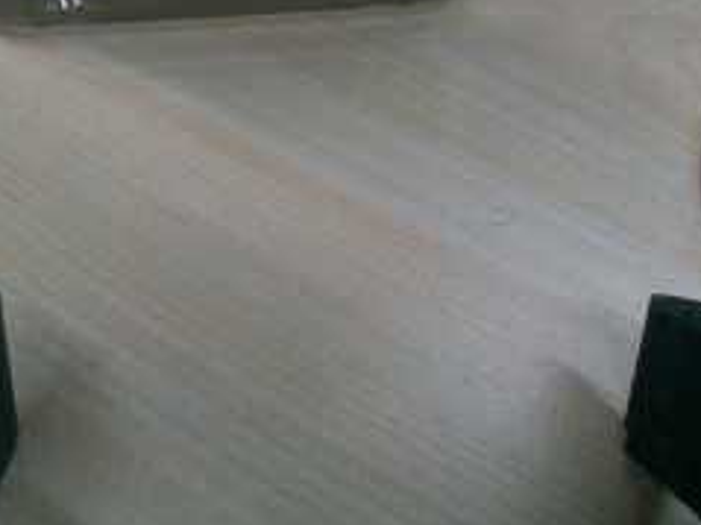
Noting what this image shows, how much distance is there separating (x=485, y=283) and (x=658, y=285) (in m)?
0.030

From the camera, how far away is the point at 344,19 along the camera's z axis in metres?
0.138

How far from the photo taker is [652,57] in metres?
0.143

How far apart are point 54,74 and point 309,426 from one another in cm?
8.7

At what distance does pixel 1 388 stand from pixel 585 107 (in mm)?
117

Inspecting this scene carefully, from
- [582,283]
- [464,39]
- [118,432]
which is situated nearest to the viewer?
[118,432]

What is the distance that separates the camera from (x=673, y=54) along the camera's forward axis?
0.144 meters

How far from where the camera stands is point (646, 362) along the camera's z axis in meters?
0.087

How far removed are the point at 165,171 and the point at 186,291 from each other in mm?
25

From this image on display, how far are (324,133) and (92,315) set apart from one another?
0.181 ft

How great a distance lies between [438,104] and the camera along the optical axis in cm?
13.0

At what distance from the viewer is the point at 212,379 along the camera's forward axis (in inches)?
3.88

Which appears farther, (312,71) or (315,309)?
(312,71)

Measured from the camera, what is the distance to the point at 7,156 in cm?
11.3

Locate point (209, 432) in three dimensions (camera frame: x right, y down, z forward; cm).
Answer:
(-2.2, 2.6, 9.5)

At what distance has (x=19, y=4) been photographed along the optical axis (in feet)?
0.386

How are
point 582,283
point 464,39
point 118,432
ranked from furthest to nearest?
point 464,39
point 582,283
point 118,432

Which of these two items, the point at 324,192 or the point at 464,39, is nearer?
the point at 324,192

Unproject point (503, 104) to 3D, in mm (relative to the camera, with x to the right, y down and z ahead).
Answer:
(30, -31, 132)

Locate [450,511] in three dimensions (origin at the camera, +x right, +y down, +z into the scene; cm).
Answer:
(1.4, 3.6, 9.5)

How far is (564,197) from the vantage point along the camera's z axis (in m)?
0.123

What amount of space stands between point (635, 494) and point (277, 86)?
0.094m

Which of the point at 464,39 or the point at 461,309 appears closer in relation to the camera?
the point at 461,309
